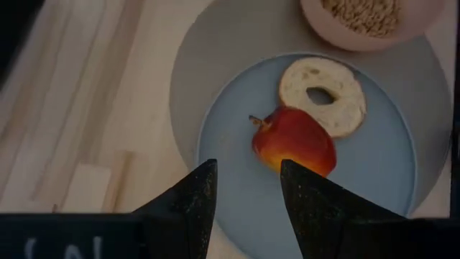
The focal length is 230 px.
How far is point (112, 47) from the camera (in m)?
0.303
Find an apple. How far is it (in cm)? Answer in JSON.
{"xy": [294, 140], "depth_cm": 22.4}
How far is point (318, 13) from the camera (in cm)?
26.5
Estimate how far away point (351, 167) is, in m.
0.291
